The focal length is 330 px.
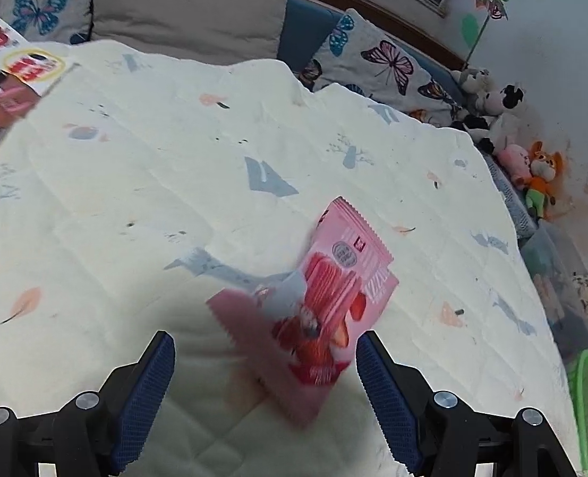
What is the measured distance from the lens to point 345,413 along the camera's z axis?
15.9cm

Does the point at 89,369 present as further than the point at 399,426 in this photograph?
Yes

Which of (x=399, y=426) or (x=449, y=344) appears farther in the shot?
(x=449, y=344)

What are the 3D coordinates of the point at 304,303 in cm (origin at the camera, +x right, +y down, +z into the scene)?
(0.5, 3.0, 15.1)

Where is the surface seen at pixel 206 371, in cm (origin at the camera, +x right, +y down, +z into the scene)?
(-4.2, 6.4, 14.6)

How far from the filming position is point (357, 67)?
3.148 feet

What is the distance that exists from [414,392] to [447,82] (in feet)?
4.66

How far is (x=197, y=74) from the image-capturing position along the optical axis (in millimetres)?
321

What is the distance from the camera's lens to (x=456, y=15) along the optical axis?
135.3cm

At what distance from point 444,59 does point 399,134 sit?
4.434 feet

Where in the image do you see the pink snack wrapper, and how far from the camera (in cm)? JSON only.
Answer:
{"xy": [312, 306], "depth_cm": 15.4}

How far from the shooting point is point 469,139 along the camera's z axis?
19.76 inches

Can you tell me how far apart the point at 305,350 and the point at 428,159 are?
353 mm

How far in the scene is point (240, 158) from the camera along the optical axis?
253 millimetres

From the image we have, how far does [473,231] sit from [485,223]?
5.1cm

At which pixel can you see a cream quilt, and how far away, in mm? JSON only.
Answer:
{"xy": [114, 189], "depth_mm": 188}

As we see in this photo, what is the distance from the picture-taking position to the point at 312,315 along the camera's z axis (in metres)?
0.15

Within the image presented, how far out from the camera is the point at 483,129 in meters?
1.11

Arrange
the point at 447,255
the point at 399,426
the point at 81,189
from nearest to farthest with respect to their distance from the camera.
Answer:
the point at 399,426, the point at 81,189, the point at 447,255
